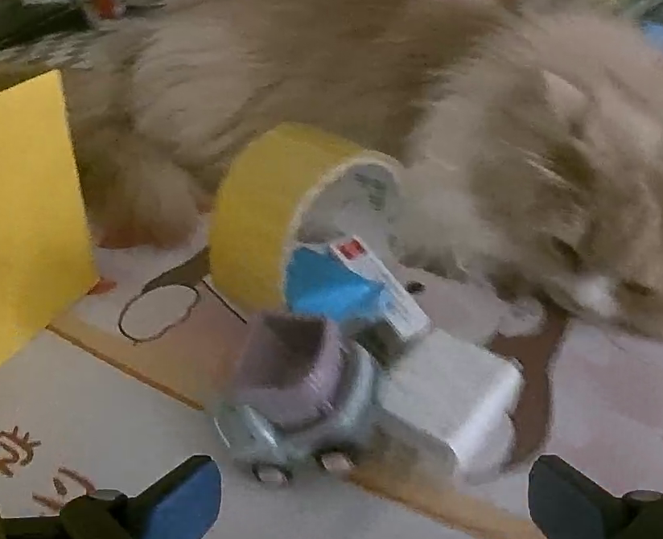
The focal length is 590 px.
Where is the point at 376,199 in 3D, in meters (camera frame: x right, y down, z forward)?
(0.019, -0.031, 0.261)

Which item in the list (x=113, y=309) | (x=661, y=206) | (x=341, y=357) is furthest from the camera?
(x=113, y=309)

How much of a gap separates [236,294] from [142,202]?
5.67 inches

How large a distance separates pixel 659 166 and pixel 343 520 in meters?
0.203

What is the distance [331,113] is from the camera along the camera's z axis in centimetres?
35.7

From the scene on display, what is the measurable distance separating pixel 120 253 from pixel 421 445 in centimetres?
21.4

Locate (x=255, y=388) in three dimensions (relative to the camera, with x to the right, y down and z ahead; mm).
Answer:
(-23, 36, 178)

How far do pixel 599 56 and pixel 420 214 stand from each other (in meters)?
0.132

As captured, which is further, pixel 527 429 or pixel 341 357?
pixel 527 429

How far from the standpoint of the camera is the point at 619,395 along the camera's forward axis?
0.783 ft

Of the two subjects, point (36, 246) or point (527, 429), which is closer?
point (527, 429)

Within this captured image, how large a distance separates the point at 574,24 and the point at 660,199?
12.3 centimetres

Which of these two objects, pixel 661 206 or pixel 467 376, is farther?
pixel 661 206

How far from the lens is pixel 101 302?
0.293 meters

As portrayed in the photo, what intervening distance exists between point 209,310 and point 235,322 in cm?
1.7

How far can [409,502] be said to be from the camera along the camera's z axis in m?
0.197

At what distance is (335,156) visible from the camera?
22.2 cm

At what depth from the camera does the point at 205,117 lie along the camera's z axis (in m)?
0.369

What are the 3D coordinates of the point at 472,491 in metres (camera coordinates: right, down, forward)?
(0.050, 0.079, 0.201)

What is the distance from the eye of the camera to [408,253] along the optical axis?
0.321 m

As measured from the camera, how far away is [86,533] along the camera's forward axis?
0.076 meters

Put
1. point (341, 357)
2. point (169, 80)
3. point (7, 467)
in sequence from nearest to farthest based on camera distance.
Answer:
point (341, 357) → point (7, 467) → point (169, 80)

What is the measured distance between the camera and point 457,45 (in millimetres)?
346
